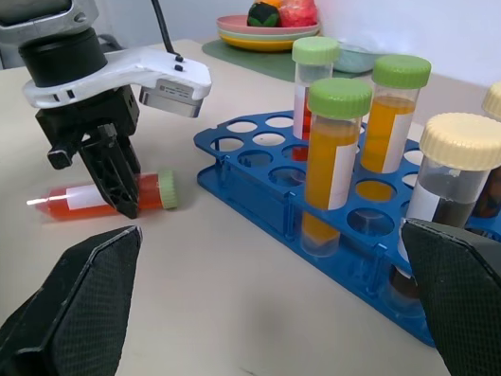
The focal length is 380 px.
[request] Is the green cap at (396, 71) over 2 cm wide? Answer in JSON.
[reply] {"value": true}
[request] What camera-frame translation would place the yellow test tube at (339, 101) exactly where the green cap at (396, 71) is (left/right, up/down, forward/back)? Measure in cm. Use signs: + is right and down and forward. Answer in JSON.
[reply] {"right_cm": 4.4, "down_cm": -2.8, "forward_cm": 2.9}
